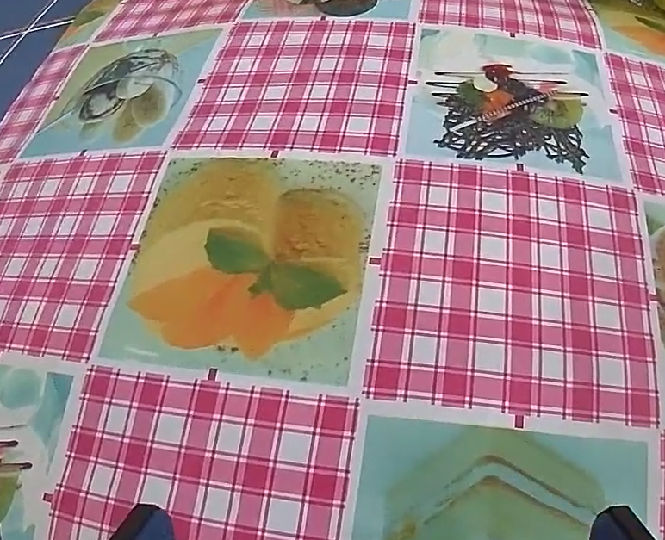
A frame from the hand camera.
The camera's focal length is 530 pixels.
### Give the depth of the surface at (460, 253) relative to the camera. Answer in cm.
approximately 22.9 cm

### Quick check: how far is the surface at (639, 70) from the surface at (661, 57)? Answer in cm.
approximately 3.2 cm

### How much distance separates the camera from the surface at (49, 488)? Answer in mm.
approximately 190 mm

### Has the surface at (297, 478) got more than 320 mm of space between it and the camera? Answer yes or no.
no

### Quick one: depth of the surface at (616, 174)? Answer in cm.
approximately 24.6 cm

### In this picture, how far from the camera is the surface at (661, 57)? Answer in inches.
approximately 11.7 in

